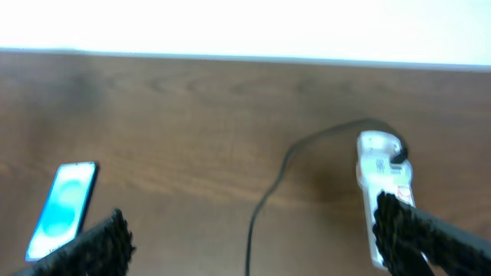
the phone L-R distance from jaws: 0.30m to the left.
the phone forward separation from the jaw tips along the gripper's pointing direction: 0.23m.
